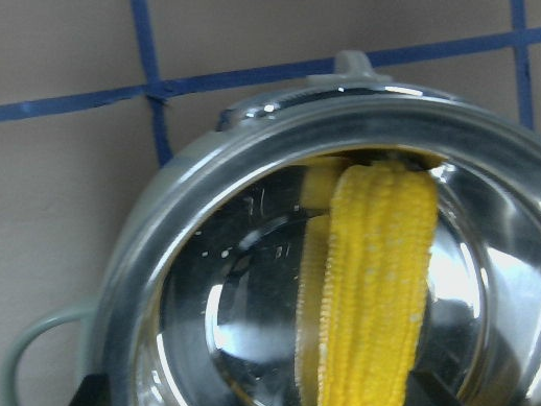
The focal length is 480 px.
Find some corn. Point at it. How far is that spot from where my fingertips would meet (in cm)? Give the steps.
Where the fingertips would meet: at (254, 384), depth ≈ 16.0 cm
Corn: at (384, 204), depth ≈ 21.4 cm
Forward = object depth - fingertip depth = 21.4 - 16.0 = 5.4 cm
Right of the fingertips ≈ 6.2 cm
Down from the fingertips ≈ -6.0 cm
Total distance = sqrt(forward^2 + right^2 + down^2) = sqrt(5.4^2 + 6.2^2 + (-6.0)^2) = 10.2 cm
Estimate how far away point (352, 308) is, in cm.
22.2
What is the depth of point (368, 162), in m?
0.22
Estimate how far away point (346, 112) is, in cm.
17.8
